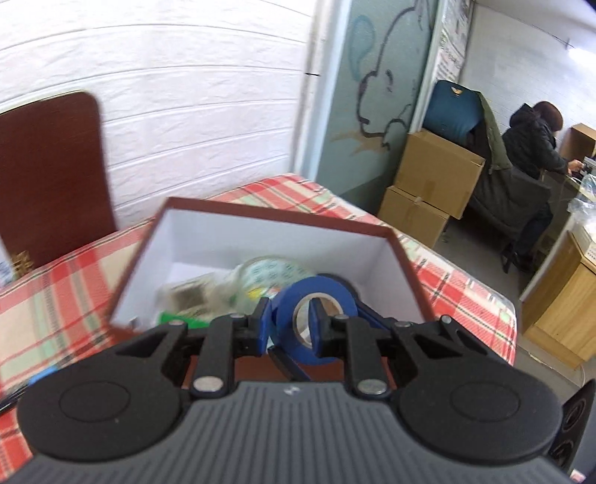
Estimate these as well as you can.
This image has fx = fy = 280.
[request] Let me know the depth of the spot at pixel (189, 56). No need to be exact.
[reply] approximately 37 cm
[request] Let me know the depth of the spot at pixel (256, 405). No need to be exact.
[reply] approximately 5 cm
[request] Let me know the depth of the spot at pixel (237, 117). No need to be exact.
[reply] approximately 53 cm
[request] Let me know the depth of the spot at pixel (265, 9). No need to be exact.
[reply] approximately 41 cm
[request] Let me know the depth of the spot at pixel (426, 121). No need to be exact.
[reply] approximately 131 cm
